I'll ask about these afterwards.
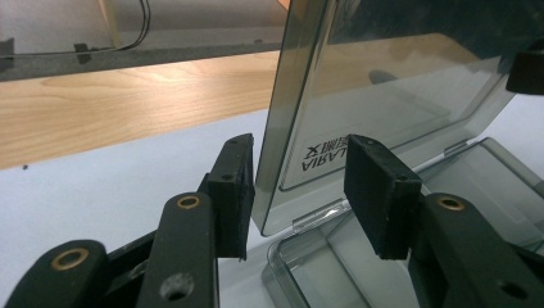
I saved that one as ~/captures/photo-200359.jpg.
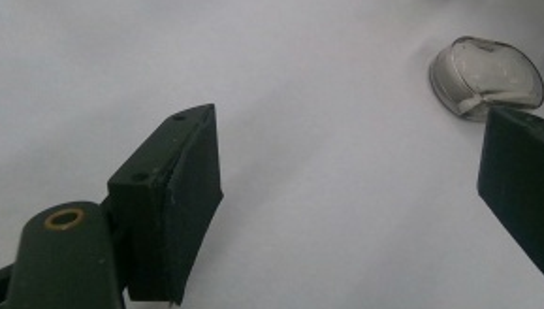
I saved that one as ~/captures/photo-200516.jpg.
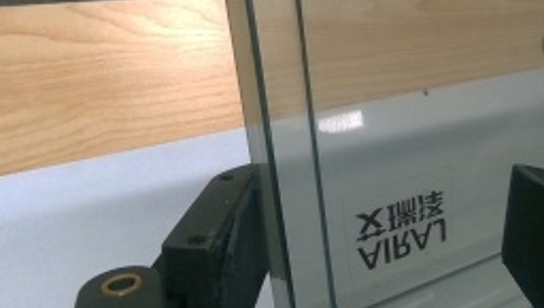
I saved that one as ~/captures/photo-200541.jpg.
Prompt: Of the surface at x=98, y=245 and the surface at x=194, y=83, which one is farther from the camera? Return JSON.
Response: {"value": "surface at x=194, y=83"}

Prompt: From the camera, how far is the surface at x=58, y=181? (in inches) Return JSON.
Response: {"value_in": 6.2}

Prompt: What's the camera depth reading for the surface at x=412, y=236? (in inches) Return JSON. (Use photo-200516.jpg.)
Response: {"value_in": 6.5}

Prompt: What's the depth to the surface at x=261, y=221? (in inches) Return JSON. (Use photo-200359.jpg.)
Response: {"value_in": 4.7}

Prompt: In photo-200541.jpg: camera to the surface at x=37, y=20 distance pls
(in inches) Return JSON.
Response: {"value_in": 8.9}

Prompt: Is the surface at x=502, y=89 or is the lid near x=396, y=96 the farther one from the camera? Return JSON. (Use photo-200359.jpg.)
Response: {"value": "surface at x=502, y=89"}

